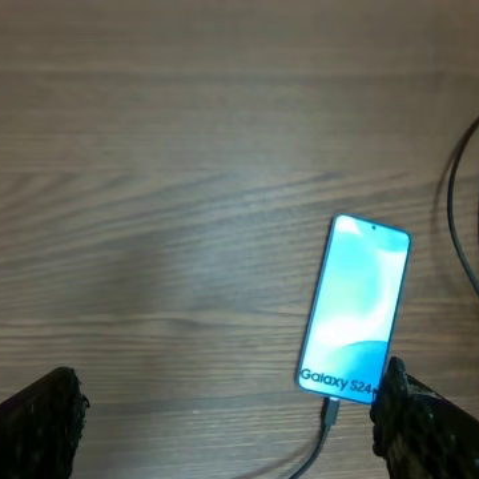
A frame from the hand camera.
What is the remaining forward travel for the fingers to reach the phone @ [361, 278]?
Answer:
Around 260 mm.
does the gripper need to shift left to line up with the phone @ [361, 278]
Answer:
No.
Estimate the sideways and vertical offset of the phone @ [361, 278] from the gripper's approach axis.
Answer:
Right 111 mm and down 128 mm.
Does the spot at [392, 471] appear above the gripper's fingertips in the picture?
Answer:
No.
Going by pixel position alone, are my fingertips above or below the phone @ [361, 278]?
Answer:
Below.
